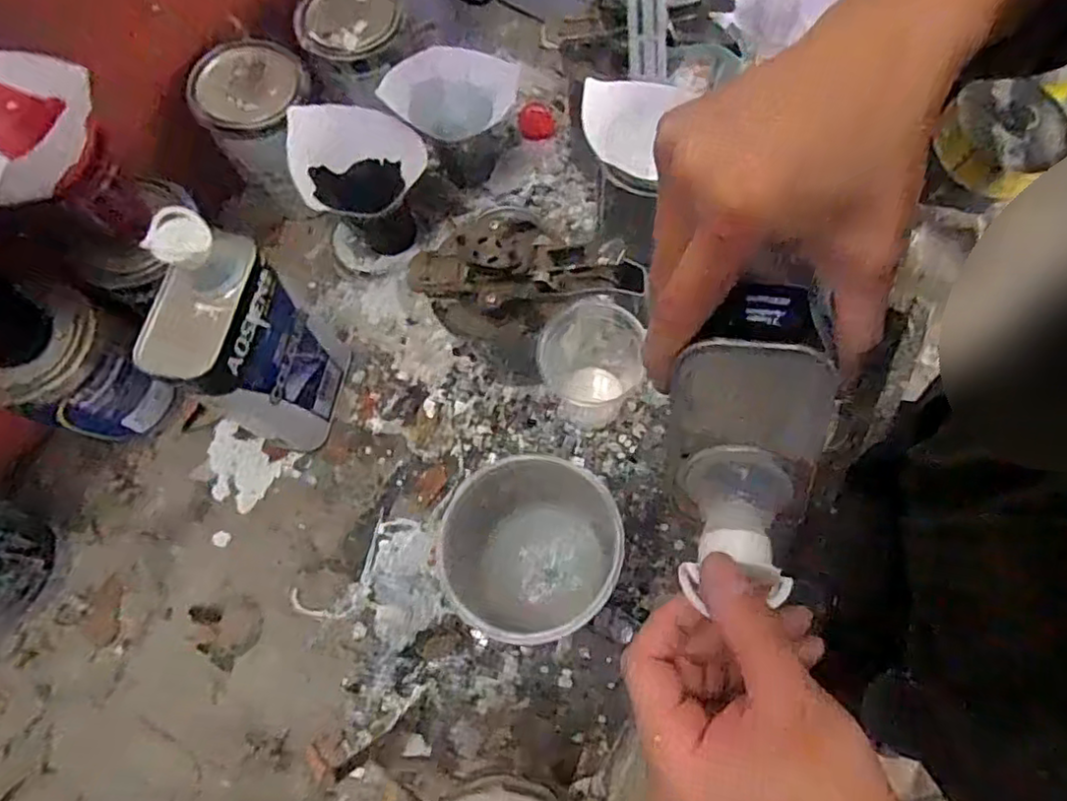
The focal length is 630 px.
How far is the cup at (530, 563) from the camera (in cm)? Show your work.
Edge pixels: (530, 454), (530, 648)
Actual size ≈ 12.3 cm
Apparent size = 648 − 454 = 194 px
Distance = focal length × actual size / apparent size = 630 × 12.3 / 194 = 39.9 cm
